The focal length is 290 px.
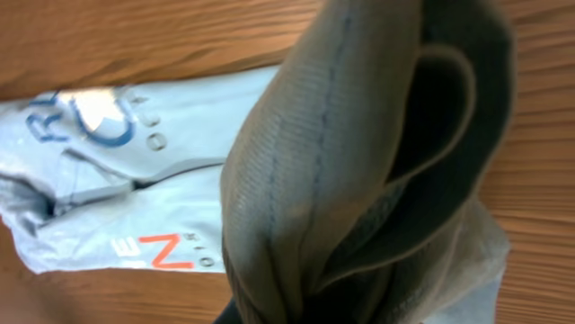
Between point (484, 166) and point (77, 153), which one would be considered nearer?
point (484, 166)

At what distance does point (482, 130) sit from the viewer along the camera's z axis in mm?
168

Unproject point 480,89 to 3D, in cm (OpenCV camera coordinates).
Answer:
(10.8, -3.9, 15.9)

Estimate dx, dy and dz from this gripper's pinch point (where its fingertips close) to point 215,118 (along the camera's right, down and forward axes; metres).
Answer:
(-0.051, -0.066, 0.121)

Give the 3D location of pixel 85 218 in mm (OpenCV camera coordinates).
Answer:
(-210, 60, 305)

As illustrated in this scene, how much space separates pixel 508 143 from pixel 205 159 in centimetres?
20.5

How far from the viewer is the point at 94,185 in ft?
0.91

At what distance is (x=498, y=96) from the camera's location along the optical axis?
6.28 inches

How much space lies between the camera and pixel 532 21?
14.2cm

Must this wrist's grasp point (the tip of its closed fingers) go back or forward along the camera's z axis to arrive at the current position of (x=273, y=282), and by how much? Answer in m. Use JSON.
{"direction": "back", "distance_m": 0.028}

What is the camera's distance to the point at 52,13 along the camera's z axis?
0.22 m

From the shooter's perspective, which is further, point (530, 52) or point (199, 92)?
point (199, 92)

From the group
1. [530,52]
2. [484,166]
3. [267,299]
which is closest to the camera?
[267,299]

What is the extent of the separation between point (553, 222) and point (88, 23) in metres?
0.35

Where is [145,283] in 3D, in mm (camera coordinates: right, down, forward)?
(-174, 153, 360)

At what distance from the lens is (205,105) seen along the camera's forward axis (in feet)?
0.70

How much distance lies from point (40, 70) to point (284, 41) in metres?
0.22

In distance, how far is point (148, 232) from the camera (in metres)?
0.30

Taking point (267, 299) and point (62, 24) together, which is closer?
point (267, 299)

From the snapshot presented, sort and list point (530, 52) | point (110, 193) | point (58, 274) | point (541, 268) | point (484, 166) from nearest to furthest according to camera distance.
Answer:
point (530, 52)
point (484, 166)
point (541, 268)
point (110, 193)
point (58, 274)

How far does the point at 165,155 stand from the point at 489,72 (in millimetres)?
227

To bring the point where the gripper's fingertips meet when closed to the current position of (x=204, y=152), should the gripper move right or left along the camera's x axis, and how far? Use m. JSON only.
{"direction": "left", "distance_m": 0.063}

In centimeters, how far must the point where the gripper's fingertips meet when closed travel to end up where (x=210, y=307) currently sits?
29.7

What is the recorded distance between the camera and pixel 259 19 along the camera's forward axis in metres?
0.18

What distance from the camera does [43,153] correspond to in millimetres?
270

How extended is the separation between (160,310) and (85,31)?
33.7cm

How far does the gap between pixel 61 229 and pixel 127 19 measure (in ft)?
0.78
